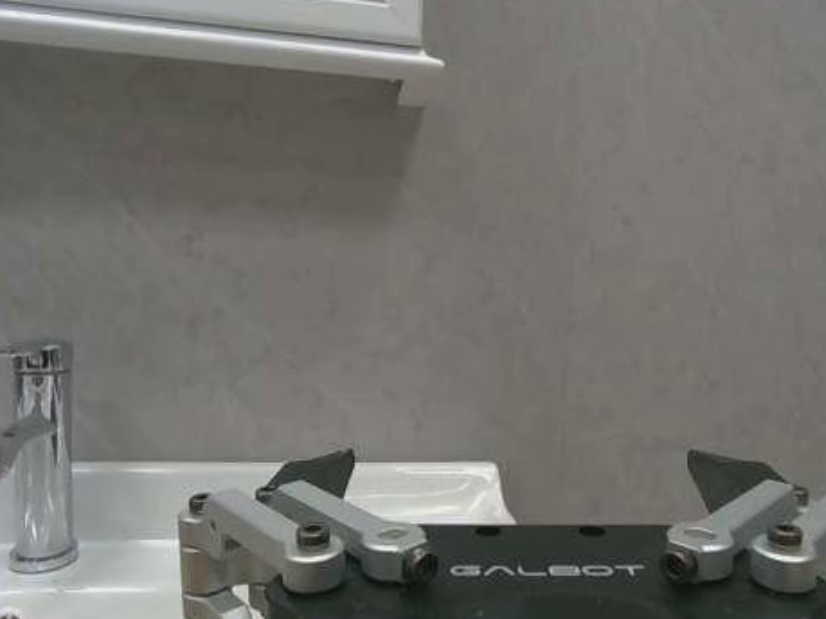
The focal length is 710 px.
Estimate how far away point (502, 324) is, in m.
0.750
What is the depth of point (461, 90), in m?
0.733
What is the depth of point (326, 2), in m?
0.590
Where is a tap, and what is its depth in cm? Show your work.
Position in the image: (31, 448)
Opposite edges: (13, 344), (17, 571)
Span in pixels = √((17 - 13)² + (571 - 344)²) = 227 px
Physical span ≈ 19.4 cm
Distance from the camera = focal length × physical span / span in pixels = 710 × 19.4 / 227 = 60.7 cm
